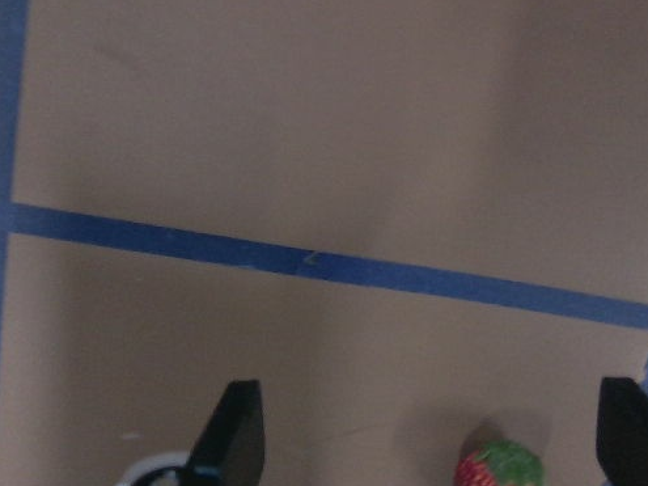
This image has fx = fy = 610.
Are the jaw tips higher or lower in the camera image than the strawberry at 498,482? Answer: higher
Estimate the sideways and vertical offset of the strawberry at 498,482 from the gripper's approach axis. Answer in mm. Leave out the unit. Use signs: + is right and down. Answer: (26, 48)
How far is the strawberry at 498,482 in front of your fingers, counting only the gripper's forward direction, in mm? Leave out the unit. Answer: 41
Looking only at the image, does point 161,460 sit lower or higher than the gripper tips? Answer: lower
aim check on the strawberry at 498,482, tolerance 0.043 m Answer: no
